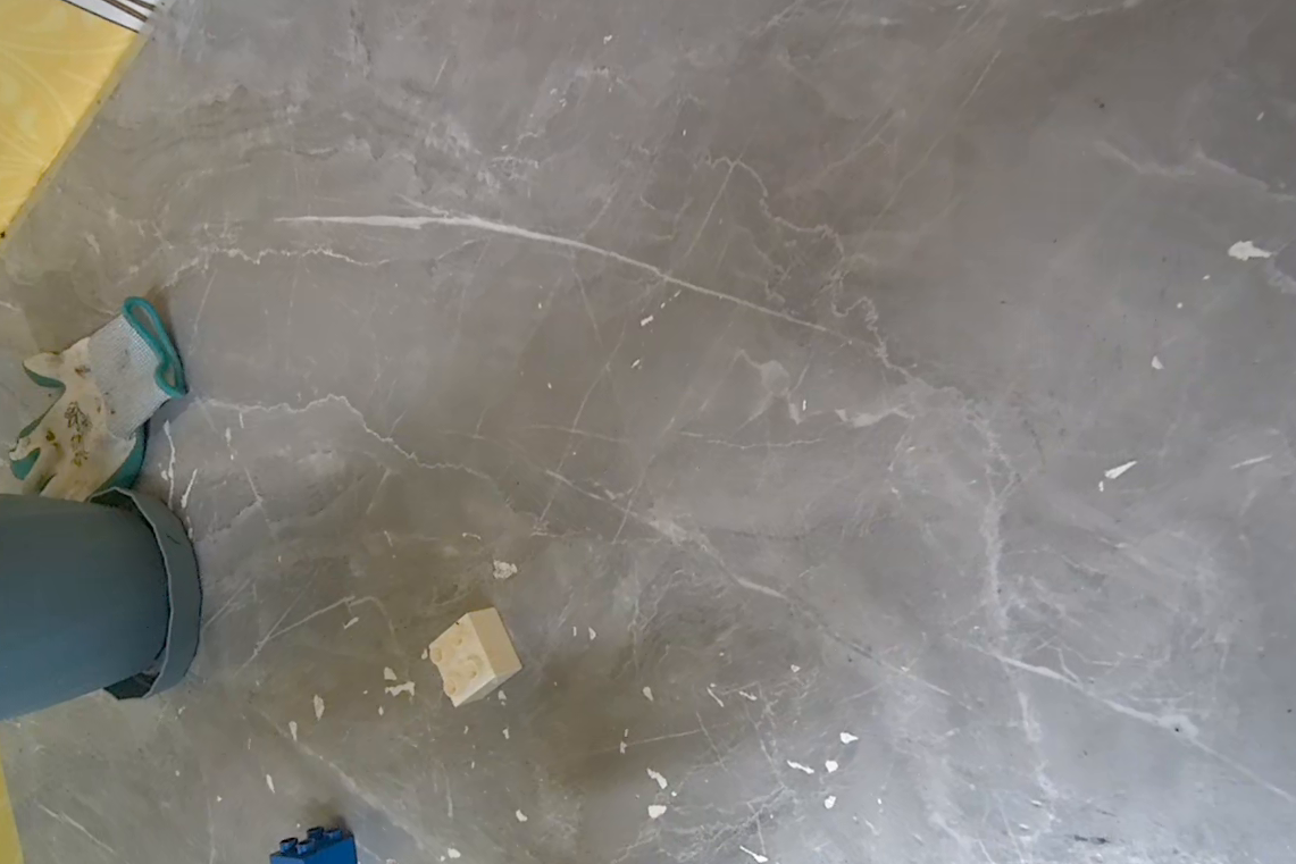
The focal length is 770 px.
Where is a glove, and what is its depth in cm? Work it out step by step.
Pixel: (97, 407)
Opposite edges: (61, 350), (134, 478)
Size in the image = √((134 - 61)² + (478 - 350)²) = 147 px
Real size ≈ 10.8 cm
Depth = focal length × real size / size in the image = 770 × 10.8 / 147 = 56.6 cm
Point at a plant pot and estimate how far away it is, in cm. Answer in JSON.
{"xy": [51, 607], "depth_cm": 44.0}
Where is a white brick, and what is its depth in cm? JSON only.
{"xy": [474, 657], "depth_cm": 36.2}
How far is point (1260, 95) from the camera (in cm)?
23.0
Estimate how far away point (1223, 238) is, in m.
0.236
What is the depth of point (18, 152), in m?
0.585
